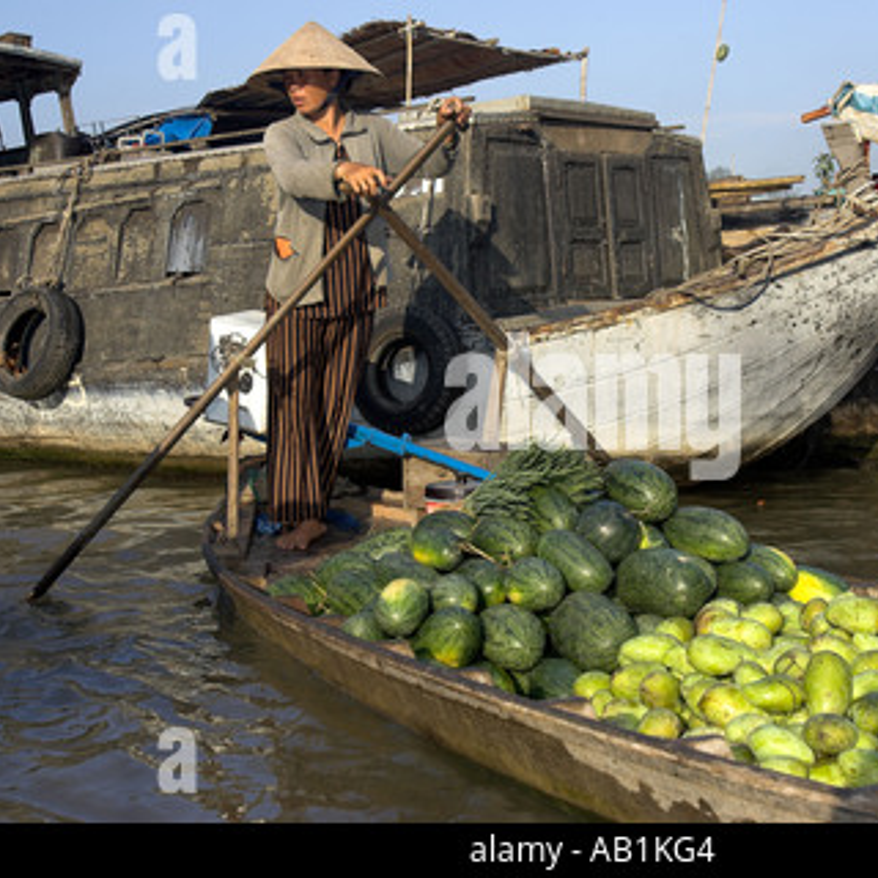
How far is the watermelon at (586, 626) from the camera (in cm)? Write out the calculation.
Endpoints: (547, 631), (637, 631)
Actual size ≈ 33.6 cm
Size in the image = 637 - 547 = 90 px
Focal length ≈ 1160 px
Depth = focal length × actual size / size in the image = 1160 × 33.6 / 90 = 433.1 cm
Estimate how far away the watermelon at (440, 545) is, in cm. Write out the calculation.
Endpoints: (407, 541), (467, 541)
Actual size ≈ 24.7 cm
Size in the image = 467 - 407 = 60 px
Depth = focal length × actual size / size in the image = 1160 × 24.7 / 60 = 477.5 cm
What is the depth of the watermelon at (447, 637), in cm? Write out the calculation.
Endpoints: (412, 640), (482, 640)
Actual size ≈ 26.2 cm
Size in the image = 482 - 412 = 70 px
Depth = focal length × actual size / size in the image = 1160 × 26.2 / 70 = 434.2 cm
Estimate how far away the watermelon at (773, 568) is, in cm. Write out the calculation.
Endpoints: (753, 543), (794, 587)
Actual size ≈ 25.1 cm
Size in the image = √((794 - 753)² + (587 - 543)²) = 60 px
Depth = focal length × actual size / size in the image = 1160 × 25.1 / 60 = 485.3 cm
